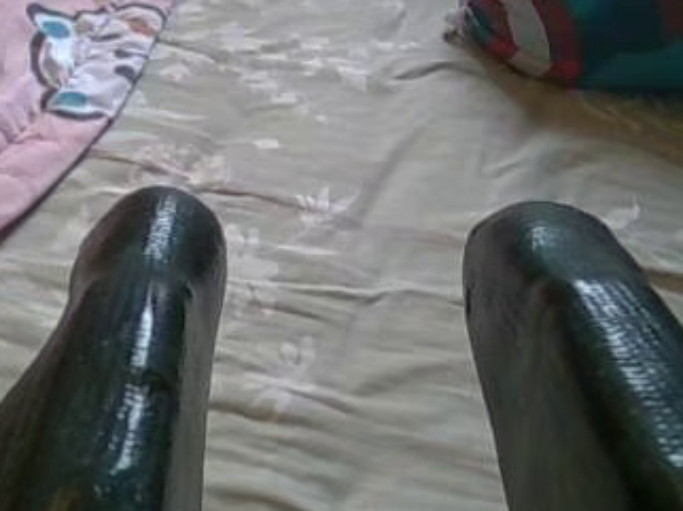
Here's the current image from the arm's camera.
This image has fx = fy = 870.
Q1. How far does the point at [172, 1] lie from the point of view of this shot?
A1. about 84.8 centimetres

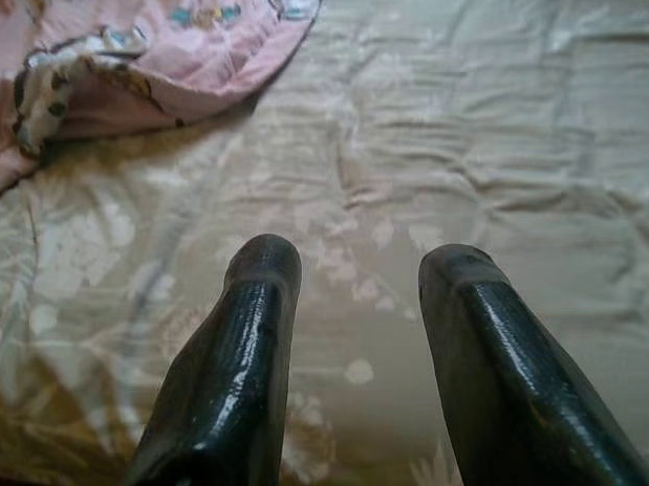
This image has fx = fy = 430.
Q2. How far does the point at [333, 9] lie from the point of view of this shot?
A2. about 68.7 centimetres

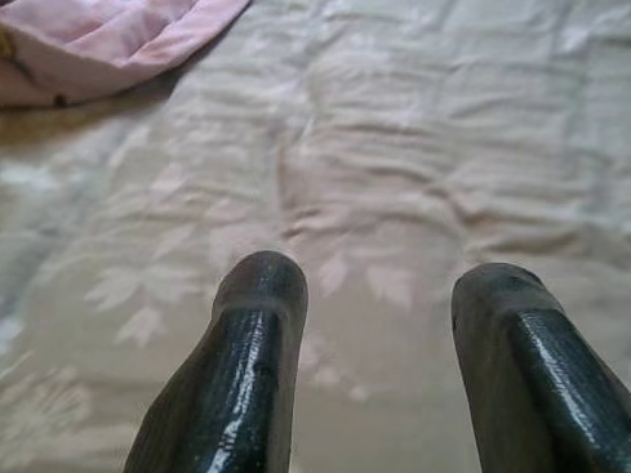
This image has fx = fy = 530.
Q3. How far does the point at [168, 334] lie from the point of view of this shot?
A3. about 32.8 centimetres

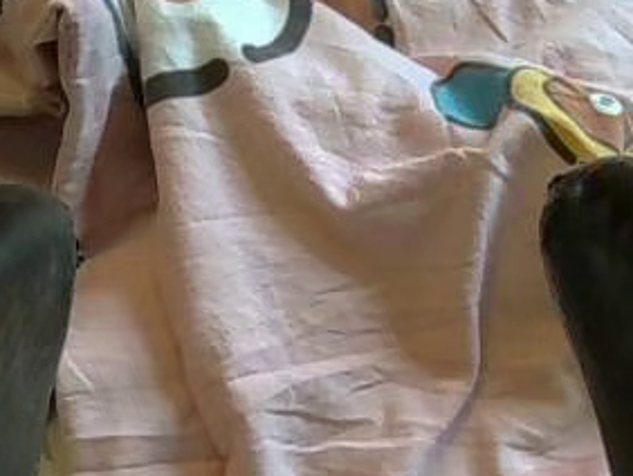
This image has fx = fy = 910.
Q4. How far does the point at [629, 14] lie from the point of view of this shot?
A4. about 44.4 centimetres

